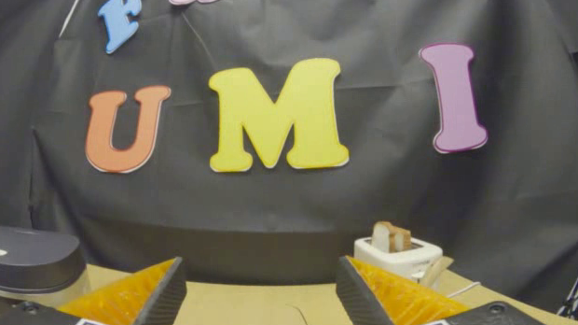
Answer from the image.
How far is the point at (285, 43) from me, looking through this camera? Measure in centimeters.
80.2 centimeters
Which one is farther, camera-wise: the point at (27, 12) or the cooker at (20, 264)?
the point at (27, 12)
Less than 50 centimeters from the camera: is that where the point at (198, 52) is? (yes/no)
no
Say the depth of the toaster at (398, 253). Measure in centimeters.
50.8 centimeters
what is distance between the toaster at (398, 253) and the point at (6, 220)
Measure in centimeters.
128.6 centimeters
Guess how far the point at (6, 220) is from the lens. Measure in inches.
30.1 inches
